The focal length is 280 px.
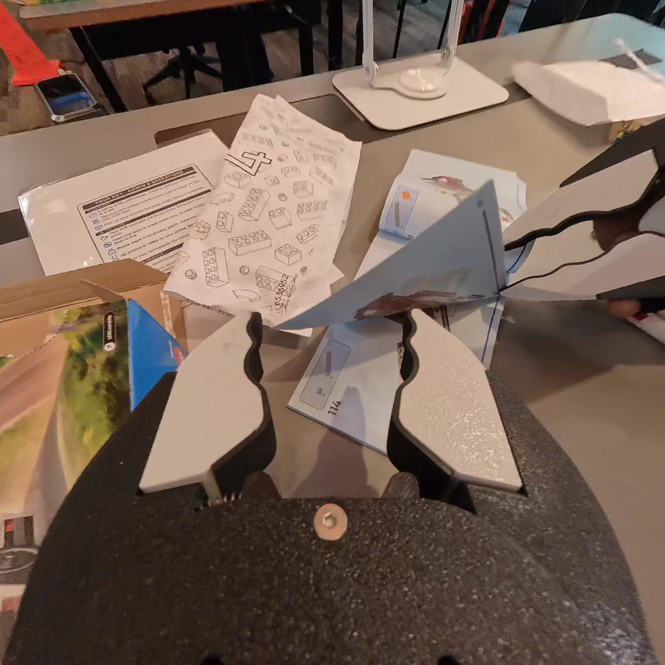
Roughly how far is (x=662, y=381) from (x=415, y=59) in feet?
1.802

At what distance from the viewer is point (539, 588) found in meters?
0.042

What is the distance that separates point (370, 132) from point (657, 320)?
356 millimetres

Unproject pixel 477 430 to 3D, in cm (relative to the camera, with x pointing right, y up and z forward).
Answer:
(3.7, -2.5, 7.0)

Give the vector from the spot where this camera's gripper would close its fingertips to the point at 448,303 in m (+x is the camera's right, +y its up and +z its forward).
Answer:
(0.092, 0.013, 0.076)

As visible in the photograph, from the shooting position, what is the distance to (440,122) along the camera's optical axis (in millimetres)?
377

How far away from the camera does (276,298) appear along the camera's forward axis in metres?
0.207

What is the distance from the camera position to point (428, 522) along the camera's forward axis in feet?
0.162

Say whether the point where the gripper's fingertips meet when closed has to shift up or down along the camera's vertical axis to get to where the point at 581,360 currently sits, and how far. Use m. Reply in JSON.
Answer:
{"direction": "down", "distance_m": 0.032}

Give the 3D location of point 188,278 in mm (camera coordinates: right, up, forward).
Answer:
(-99, 37, 191)

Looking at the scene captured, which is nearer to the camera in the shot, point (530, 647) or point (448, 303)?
point (530, 647)

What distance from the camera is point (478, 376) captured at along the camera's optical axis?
0.087m

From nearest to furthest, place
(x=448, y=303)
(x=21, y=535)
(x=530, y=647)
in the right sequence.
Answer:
(x=530, y=647) < (x=21, y=535) < (x=448, y=303)

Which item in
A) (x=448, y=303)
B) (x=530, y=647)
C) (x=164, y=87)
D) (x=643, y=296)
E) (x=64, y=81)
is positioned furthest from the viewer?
(x=164, y=87)

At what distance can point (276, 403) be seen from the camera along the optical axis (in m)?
0.203

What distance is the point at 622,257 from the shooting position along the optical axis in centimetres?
16.4

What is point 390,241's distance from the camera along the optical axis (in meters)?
0.268

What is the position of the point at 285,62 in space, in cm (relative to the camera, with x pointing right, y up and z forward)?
(-37.9, 216.0, 223.5)

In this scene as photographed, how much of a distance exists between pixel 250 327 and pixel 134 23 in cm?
165.0

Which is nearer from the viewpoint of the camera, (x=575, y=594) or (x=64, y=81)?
(x=575, y=594)

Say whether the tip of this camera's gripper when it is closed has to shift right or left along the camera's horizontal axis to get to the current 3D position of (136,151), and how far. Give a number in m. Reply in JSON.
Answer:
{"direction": "left", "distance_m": 0.234}

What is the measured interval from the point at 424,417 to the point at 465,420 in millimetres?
10

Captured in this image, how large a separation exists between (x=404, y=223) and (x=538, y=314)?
0.463 ft

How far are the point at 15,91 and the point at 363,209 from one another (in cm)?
334.0

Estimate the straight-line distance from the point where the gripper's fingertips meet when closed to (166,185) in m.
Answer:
0.285

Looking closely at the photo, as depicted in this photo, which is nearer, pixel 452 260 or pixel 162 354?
pixel 452 260

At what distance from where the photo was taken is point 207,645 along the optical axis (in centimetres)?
3.7
